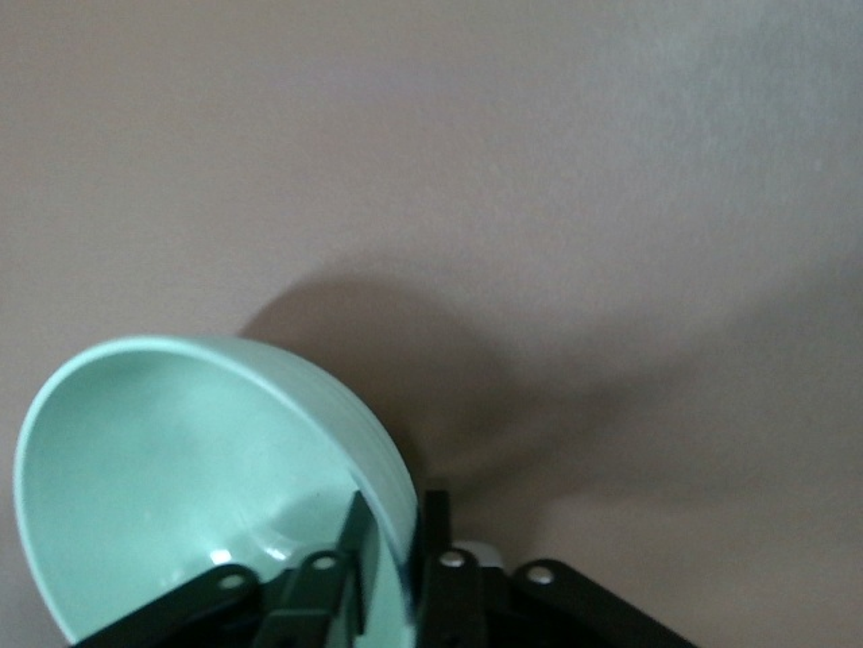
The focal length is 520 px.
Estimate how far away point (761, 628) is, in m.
0.16
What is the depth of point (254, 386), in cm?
18.0
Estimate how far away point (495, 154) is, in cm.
16.2
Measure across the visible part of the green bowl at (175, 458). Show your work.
Real span ≈ 12.2 cm
Edges: (15, 487), (414, 494)
Span in the image = √((414 − 15)² + (494 − 487)²) = 399 px
